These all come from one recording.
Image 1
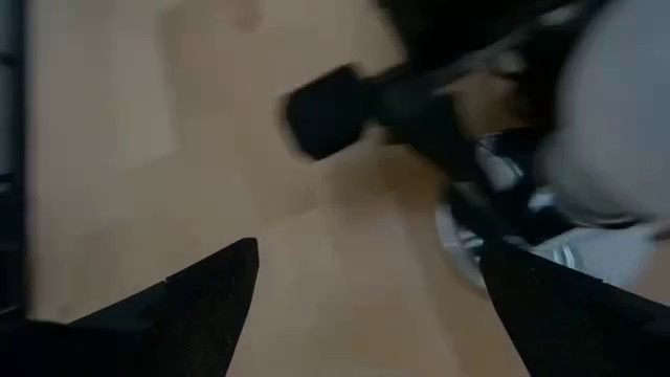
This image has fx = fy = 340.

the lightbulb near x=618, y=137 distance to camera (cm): 7
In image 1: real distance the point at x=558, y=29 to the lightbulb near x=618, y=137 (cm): 11
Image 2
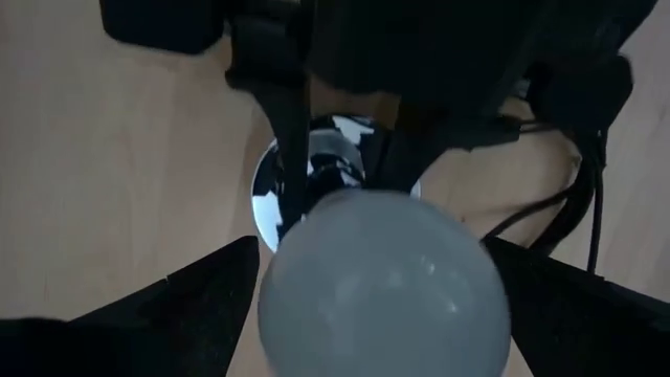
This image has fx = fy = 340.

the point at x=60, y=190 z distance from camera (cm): 20
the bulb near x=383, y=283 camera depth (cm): 7
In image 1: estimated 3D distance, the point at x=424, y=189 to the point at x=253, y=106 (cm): 14
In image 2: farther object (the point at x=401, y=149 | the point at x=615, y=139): point at x=615, y=139
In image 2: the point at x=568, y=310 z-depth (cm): 7
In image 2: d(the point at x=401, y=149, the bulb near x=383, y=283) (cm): 10
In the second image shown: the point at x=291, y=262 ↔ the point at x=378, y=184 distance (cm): 10
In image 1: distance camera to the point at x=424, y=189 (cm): 21
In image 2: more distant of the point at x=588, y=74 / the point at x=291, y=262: point at x=588, y=74
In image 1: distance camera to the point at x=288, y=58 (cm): 26
